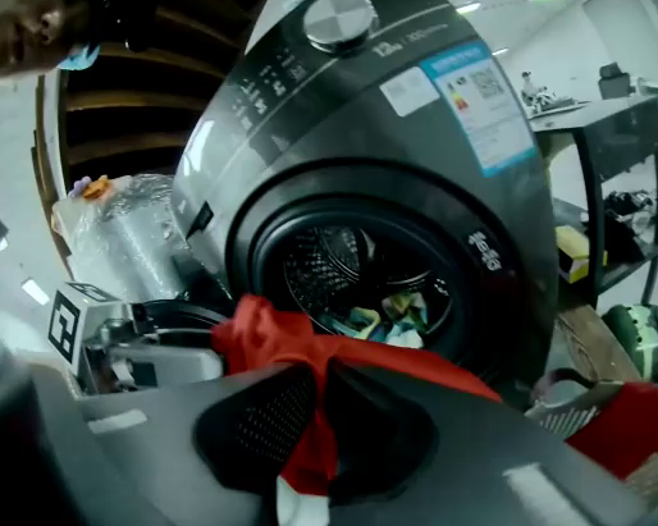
Guess how far the drum at (366,282) is from the lens. Give it in cm. A rough figure will do. 77 centimeters.
Give me the depth of the spot at (321,117). Give it in cm. A rough figure will do. 15 centimeters.
Is the separation between the spot at (211,195) and the camera under 38 centimeters? Yes.
Distance from camera: which is greater, the spot at (209,314) or the spot at (240,234)? The spot at (209,314).
